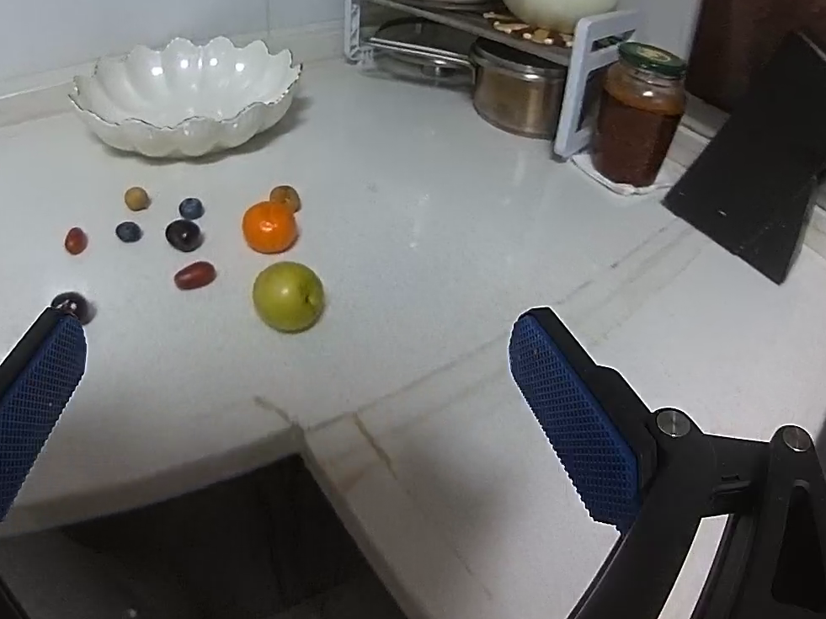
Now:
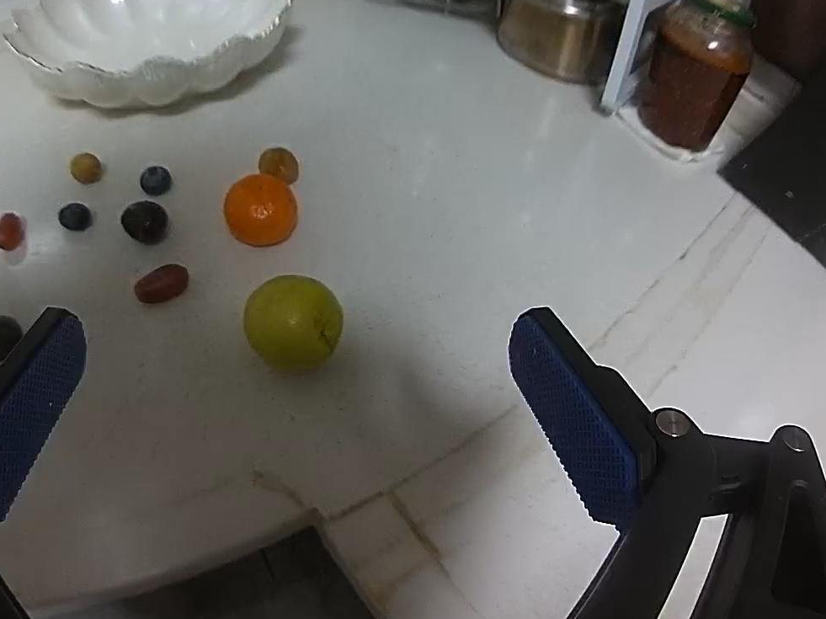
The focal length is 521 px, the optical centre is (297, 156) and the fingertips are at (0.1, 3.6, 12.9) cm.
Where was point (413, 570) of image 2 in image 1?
[369, 469]
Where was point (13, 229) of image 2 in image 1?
[79, 239]
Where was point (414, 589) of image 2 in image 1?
[368, 483]
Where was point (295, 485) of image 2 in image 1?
[285, 407]
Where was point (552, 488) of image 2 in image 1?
[490, 418]
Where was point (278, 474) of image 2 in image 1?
[272, 399]
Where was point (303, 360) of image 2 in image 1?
[293, 320]
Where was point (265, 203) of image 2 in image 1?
[271, 220]
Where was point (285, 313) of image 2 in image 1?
[279, 285]
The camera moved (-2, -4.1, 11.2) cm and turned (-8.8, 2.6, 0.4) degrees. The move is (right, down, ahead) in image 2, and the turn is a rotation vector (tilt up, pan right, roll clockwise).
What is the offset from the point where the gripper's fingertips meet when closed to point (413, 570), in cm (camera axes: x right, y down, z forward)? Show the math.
Same point in image 1: (369, 469)
Lens distortion: too large to triangulate
Depth by eye ≈ 16.4 cm
Right of the camera ≈ 4.9 cm
Down from the camera ≈ 17.5 cm
Offset = (right, down, depth) - fingertips = (4.9, 17.5, 16.4) - (0.1, 3.6, 12.9) = (4.8, 13.9, 3.5) cm
If I closed now, would that point be between the fingertips? no
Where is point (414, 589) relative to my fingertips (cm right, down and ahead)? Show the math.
Same point in image 1: (368, 483)
Lens distortion: too large to triangulate
Depth by eye ≈ 15.7 cm
Right of the camera ≈ 4.9 cm
Down from the camera ≈ 18.2 cm
Offset = (right, down, depth) - fingertips = (4.9, 18.2, 15.7) - (0.1, 3.6, 12.9) = (4.8, 14.6, 2.8) cm
If I closed now, would that point be between the fingertips? no
